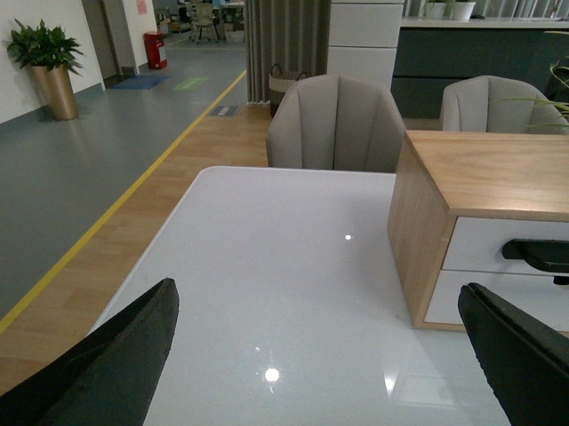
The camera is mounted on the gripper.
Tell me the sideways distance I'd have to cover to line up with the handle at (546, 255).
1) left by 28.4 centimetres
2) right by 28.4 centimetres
2
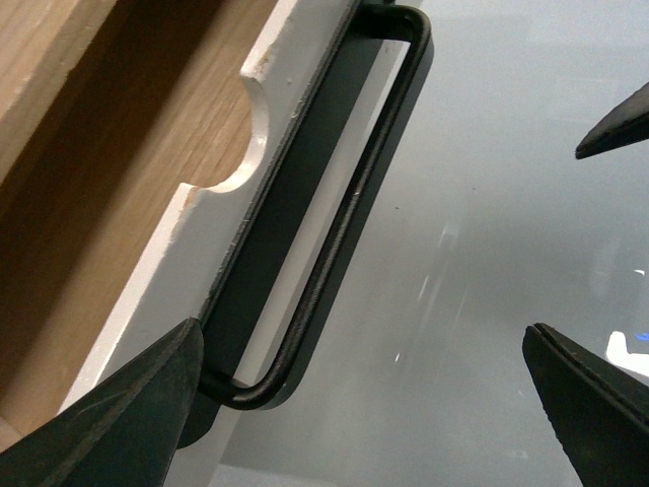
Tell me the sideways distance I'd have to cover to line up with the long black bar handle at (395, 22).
Right by 2.0 centimetres
